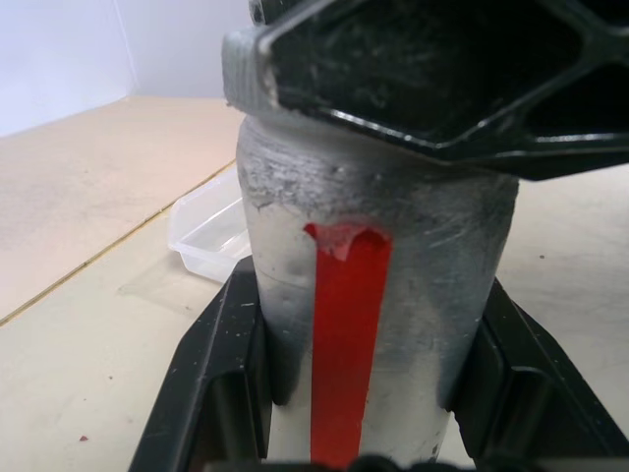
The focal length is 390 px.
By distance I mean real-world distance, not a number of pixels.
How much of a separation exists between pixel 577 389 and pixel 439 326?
0.02m

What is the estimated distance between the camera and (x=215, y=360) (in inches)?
2.38

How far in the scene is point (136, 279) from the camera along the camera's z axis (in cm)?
24.9

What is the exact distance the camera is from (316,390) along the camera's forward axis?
0.07m

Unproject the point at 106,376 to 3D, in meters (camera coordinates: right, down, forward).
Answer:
(-0.099, 0.066, 0.183)

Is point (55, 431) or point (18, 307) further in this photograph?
point (18, 307)

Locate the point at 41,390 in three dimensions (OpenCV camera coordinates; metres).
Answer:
(-0.126, 0.071, 0.176)

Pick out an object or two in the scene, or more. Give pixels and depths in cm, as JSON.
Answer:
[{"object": "jar", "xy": [373, 295], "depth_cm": 5.7}]

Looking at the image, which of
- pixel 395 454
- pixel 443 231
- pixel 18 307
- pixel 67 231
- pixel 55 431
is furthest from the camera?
pixel 67 231

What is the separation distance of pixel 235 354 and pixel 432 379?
0.03 meters

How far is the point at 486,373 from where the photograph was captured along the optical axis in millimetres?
65

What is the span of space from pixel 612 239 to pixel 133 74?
0.80m

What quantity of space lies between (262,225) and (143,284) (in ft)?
0.70

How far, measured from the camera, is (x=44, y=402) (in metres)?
0.17

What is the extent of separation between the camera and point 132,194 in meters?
0.37

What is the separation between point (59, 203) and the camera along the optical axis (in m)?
0.36

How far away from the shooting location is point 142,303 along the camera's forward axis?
8.99 inches

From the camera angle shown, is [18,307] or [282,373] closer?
[282,373]
